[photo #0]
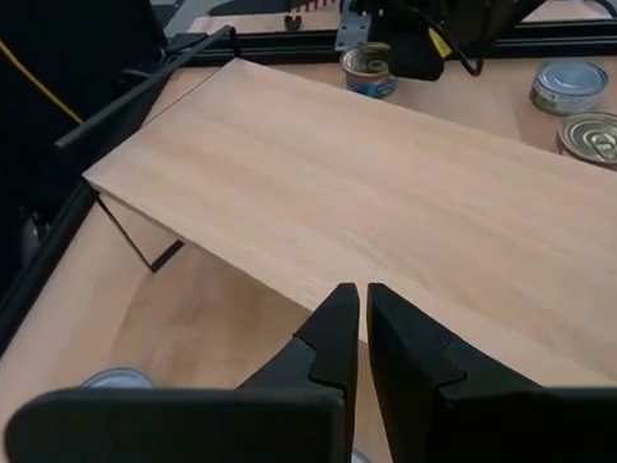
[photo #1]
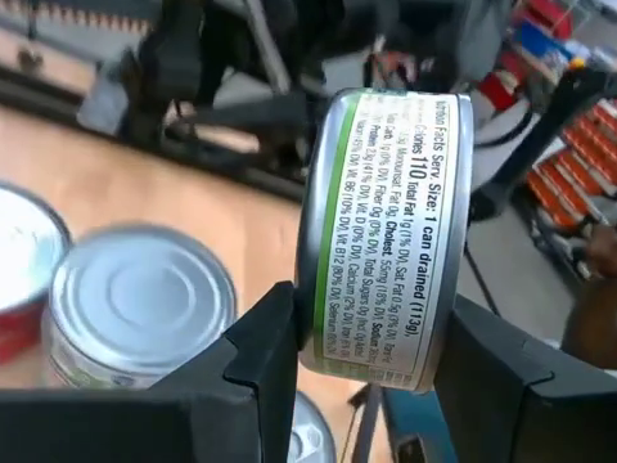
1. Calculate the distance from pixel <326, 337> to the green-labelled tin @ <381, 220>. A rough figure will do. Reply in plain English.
That's roughly 0.03 meters.
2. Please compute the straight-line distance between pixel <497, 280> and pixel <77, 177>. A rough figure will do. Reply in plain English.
I'd say 2.69 meters.
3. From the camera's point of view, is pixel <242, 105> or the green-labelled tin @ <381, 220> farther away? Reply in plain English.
pixel <242, 105>
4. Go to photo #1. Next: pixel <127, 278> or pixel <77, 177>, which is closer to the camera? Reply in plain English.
Pretty sure it's pixel <127, 278>.
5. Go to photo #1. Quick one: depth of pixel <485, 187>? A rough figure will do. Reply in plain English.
Somewhere near 0.77 meters.
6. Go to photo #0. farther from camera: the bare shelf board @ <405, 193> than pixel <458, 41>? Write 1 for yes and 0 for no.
0
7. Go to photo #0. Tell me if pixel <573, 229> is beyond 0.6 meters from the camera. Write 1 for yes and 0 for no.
0
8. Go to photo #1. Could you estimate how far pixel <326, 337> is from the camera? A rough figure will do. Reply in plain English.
It's about 0.10 meters away.
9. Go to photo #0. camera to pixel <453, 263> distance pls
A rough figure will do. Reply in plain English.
Estimated at 0.25 meters.
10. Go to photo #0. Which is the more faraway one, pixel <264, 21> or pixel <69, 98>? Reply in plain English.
Pixel <69, 98> is farther.
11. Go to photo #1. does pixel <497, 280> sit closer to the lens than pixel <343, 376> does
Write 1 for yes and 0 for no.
0
